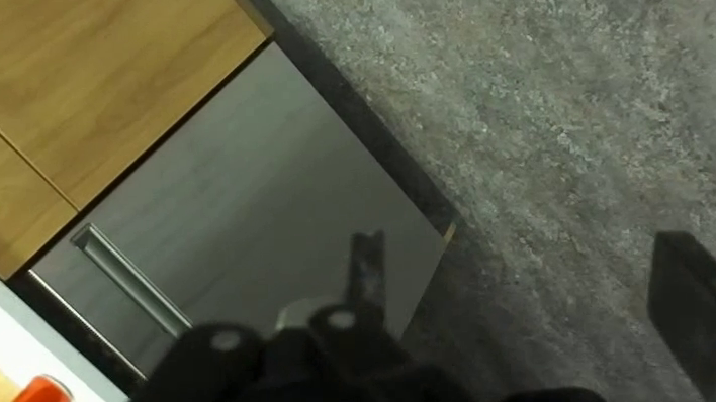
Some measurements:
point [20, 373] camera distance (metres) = 1.184
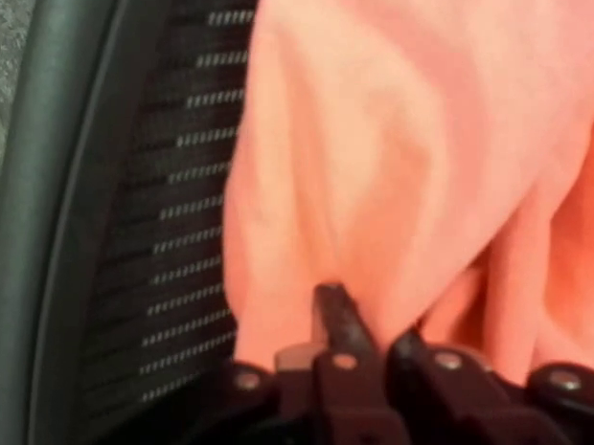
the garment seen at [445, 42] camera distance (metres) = 0.161
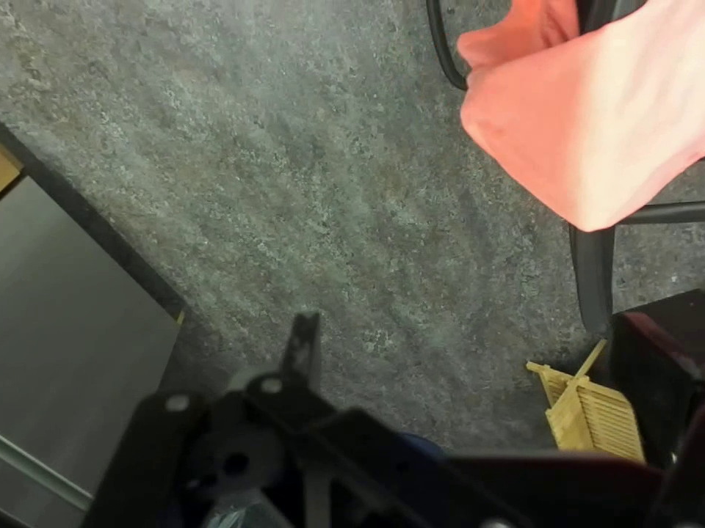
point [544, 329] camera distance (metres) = 1.890
